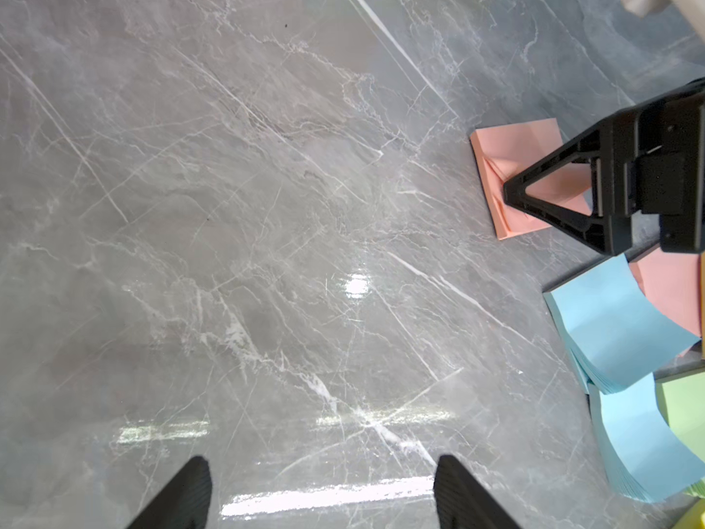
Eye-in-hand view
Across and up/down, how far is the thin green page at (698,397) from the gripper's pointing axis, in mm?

290 mm to the right / 98 mm down

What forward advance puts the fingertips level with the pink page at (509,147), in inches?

8 in

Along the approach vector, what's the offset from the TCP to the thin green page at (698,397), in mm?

128 mm

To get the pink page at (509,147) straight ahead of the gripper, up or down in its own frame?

up

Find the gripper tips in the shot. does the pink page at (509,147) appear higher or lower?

higher

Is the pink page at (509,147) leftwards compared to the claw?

no

